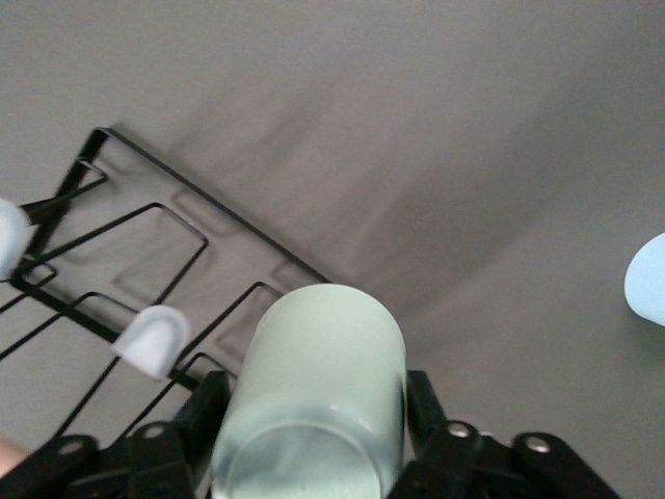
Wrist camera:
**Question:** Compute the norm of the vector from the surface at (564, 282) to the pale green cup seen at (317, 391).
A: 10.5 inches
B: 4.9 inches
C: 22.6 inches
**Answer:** A

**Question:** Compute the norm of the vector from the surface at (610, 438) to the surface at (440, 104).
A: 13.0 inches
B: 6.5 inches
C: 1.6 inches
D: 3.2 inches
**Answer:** A

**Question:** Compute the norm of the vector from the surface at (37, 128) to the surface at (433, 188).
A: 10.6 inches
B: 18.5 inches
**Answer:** A

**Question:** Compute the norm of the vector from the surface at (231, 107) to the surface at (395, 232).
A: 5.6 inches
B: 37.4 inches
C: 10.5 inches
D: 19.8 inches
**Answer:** A

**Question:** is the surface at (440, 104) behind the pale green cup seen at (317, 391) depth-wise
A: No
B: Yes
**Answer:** B

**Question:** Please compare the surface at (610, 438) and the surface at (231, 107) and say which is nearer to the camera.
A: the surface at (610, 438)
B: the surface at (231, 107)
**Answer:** B

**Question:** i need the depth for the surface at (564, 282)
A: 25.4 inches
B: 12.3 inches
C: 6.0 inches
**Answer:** B

